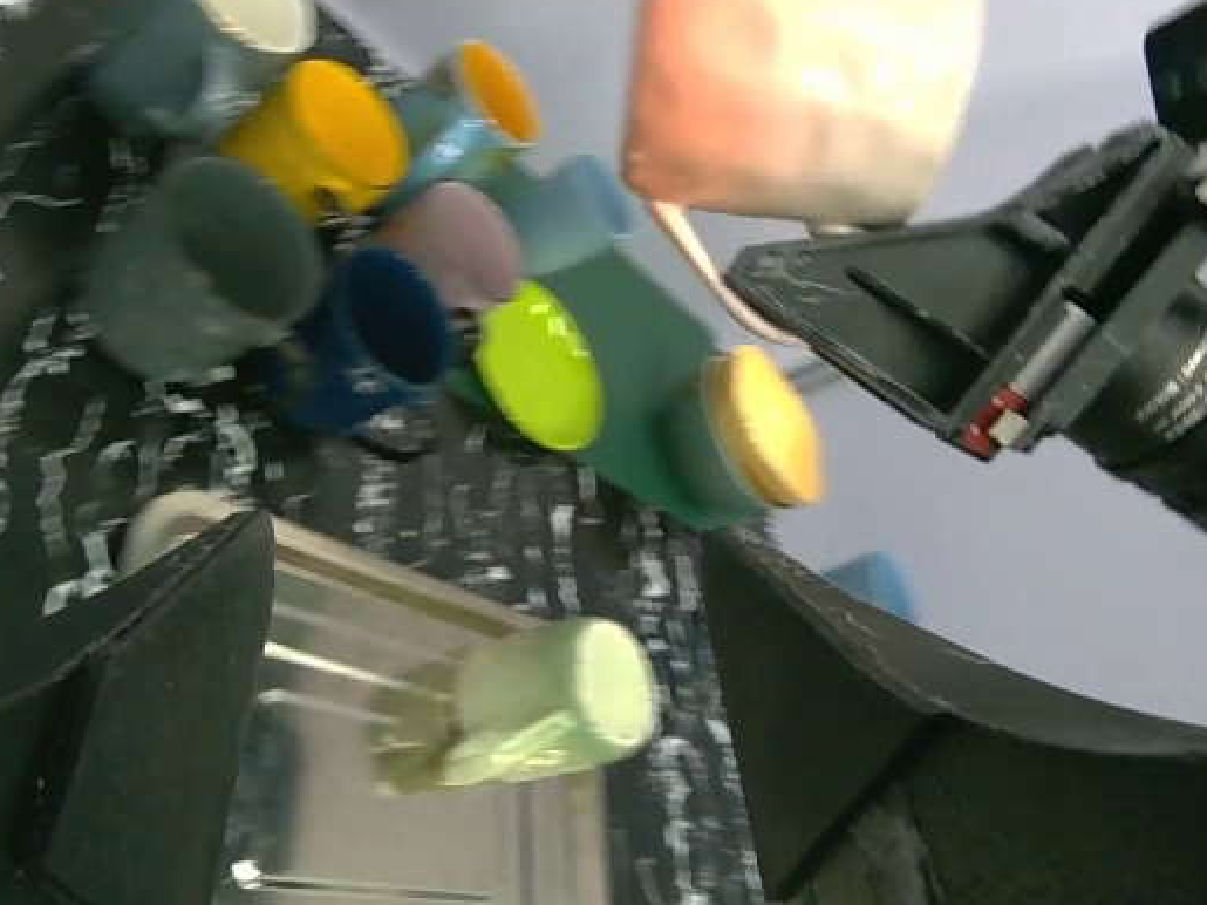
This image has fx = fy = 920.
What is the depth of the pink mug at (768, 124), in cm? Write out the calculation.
Physical size ≈ 8.8 cm
Opposite edges: (629, 109), (953, 144)
Size in the image = √((953 − 629)² + (144 − 109)²) = 326 px
Depth = focal length × physical size ÷ size in the image = 920 × 8.8 ÷ 326 = 24.8 cm
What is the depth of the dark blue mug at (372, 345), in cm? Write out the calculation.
Physical size ≈ 10.8 cm
Opposite edges: (337, 434), (408, 258)
Size in the image = √((408 − 337)² + (434 − 258)²) = 190 px
Depth = focal length × physical size ÷ size in the image = 920 × 10.8 ÷ 190 = 52.3 cm
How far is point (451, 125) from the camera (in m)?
0.587
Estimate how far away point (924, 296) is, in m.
0.268
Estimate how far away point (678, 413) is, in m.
0.841
